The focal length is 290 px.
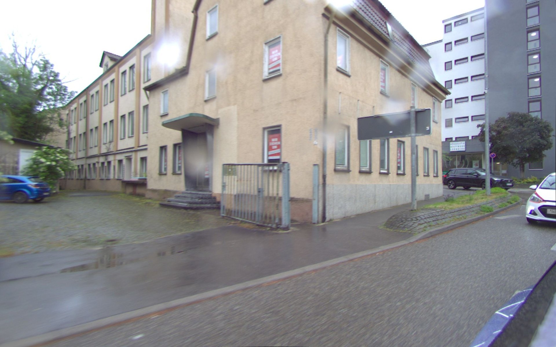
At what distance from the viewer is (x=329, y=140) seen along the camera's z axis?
8922 millimetres

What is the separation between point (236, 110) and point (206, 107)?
2.28 meters

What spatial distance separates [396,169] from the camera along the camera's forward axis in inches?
499

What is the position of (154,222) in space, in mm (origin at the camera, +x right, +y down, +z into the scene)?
(-3644, 1528, 8736)

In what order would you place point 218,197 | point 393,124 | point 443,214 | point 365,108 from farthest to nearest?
point 218,197 > point 365,108 > point 393,124 > point 443,214

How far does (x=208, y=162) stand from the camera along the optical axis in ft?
40.3

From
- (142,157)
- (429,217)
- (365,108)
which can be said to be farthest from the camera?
(142,157)

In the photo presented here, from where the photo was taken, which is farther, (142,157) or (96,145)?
(96,145)

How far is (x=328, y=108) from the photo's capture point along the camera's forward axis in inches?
349

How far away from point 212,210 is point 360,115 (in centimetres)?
640

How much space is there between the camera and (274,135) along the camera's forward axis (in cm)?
1014

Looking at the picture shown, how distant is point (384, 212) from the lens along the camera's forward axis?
10.3 m

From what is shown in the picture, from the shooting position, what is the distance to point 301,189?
9107mm

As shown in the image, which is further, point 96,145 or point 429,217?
point 96,145

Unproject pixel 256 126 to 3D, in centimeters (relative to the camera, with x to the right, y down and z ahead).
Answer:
(-65, -157, 1063)

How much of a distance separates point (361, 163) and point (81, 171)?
34.7 meters

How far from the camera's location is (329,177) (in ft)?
29.2

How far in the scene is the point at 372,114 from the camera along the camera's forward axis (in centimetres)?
940

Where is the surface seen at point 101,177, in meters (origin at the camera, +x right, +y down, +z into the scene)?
(-16.91, 0.70, 28.17)

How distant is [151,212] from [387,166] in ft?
31.8

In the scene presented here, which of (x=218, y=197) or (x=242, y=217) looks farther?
(x=218, y=197)

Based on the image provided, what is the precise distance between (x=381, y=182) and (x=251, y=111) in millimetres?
5777

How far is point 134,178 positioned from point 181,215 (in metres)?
11.7
